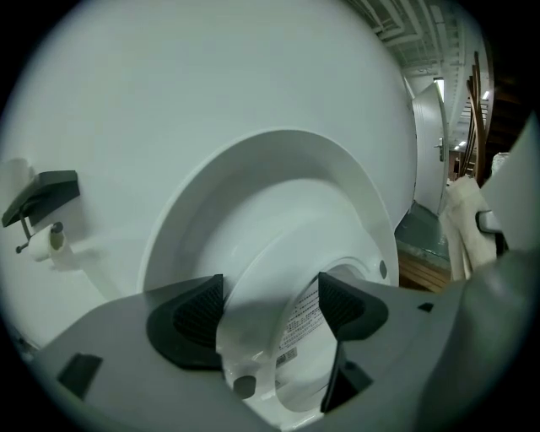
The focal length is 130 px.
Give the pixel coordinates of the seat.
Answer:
[253, 316]

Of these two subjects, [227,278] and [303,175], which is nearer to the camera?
[227,278]

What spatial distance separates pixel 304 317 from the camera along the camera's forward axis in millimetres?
146

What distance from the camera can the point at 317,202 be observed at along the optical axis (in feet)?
0.478

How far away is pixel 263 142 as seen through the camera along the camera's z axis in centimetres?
7.6

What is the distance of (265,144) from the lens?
0.079 metres

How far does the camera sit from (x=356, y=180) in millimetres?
148

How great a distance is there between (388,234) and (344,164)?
15.2 cm

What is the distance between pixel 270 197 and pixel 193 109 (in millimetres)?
128

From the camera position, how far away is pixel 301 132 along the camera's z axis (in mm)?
86

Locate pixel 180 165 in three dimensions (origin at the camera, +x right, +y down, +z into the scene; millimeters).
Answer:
(-83, -45, 99)

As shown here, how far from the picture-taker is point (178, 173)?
0.098 metres

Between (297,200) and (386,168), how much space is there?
46.9cm

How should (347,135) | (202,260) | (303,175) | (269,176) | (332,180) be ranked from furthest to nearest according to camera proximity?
(347,135) → (332,180) → (303,175) → (269,176) → (202,260)

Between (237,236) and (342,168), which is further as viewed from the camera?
(342,168)

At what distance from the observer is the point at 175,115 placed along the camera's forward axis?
0.093 meters

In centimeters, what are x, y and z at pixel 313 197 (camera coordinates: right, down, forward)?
(5.0, -2.0, 14.2)

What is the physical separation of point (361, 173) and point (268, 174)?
0.120m
